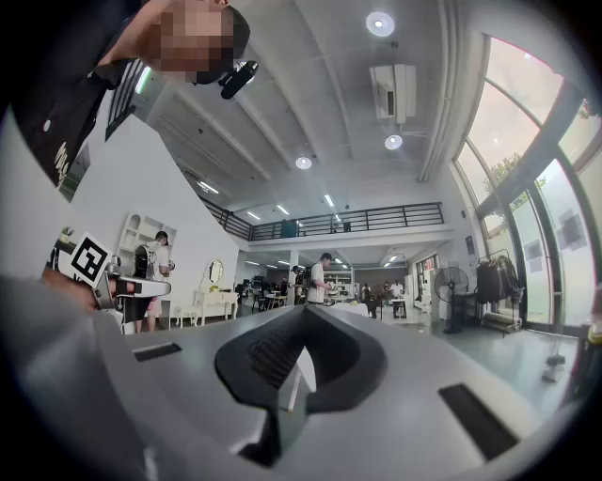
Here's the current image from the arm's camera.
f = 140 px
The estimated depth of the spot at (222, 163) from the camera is 625cm.
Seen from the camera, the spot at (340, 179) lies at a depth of 573cm.
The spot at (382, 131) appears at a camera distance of 397cm.
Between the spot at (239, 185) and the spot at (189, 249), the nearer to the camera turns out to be the spot at (189, 249).
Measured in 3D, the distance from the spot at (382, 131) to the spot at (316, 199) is 471cm.
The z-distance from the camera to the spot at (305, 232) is 586cm.
